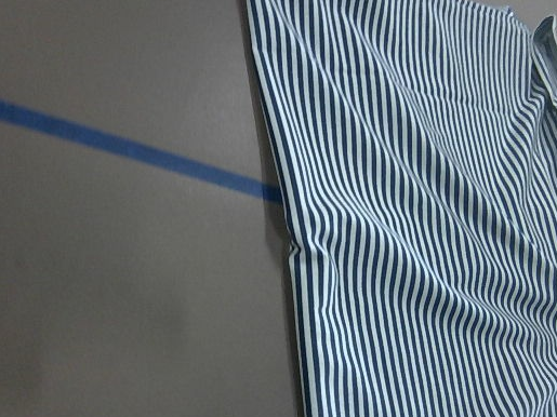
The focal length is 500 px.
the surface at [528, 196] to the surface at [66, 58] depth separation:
0.161 m
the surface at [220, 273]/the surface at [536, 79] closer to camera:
the surface at [220, 273]
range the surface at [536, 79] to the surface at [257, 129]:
0.273 m
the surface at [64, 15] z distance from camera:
0.225 m
